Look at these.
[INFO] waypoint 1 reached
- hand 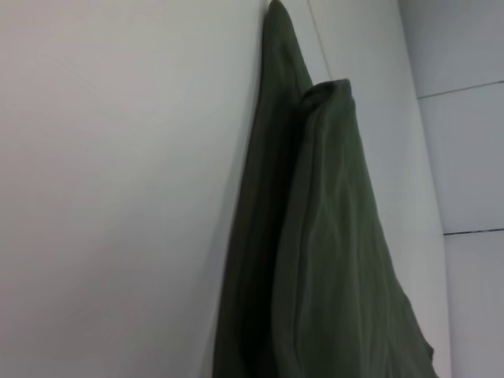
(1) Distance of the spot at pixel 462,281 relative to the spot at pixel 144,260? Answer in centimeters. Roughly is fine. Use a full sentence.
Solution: The distance of the spot at pixel 144,260 from the spot at pixel 462,281 is about 110 centimeters.
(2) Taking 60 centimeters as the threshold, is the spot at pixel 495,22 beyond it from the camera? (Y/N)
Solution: Y.
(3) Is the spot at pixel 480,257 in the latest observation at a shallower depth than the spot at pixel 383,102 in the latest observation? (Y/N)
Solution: N.
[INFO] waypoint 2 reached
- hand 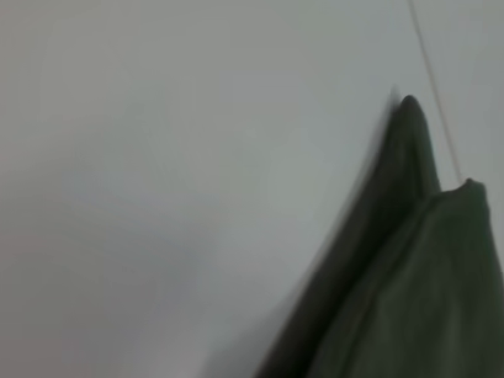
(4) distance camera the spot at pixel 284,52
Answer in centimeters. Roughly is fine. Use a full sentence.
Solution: The spot at pixel 284,52 is at a depth of 25 centimeters.
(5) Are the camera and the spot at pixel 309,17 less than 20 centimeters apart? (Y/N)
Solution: N.
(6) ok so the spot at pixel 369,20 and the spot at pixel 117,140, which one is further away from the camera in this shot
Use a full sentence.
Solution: Ranking the spot at pixel 369,20 and the spot at pixel 117,140 by depth, the farther comes out as the spot at pixel 369,20.
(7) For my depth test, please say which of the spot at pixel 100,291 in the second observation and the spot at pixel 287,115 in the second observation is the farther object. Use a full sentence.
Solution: Looking at the spot at pixel 100,291 in the second observation and the spot at pixel 287,115 in the second observation, the one further back is the spot at pixel 287,115 in the second observation.
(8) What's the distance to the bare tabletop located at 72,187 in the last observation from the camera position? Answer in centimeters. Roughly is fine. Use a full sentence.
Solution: Looking through the camera, the bare tabletop located at 72,187 in the last observation is about 16 centimeters away.
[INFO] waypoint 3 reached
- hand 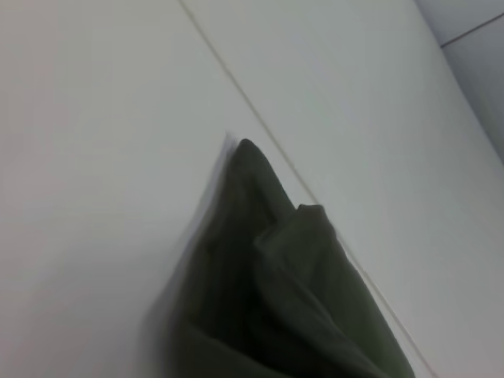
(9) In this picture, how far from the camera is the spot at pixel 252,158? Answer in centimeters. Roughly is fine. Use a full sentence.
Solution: The range from the camera to the spot at pixel 252,158 is 30 centimeters.
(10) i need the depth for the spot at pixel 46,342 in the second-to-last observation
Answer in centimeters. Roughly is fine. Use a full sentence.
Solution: The spot at pixel 46,342 in the second-to-last observation lies at roughly 14 centimeters from the camera.
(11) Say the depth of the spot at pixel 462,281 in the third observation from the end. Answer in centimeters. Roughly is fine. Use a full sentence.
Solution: Measured from the camera, the spot at pixel 462,281 in the third observation from the end is 108 centimeters away.
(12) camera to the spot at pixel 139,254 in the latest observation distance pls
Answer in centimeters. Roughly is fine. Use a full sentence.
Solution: From where the picture was taken, the spot at pixel 139,254 in the latest observation is about 22 centimeters away.
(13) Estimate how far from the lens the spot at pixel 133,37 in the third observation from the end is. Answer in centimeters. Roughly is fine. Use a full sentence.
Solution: The camera depth at the spot at pixel 133,37 in the third observation from the end is 14 centimeters.
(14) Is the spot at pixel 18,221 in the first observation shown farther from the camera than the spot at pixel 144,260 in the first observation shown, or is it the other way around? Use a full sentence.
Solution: Of the spot at pixel 18,221 in the first observation shown and the spot at pixel 144,260 in the first observation shown, the one sitting further away is the spot at pixel 144,260 in the first observation shown.
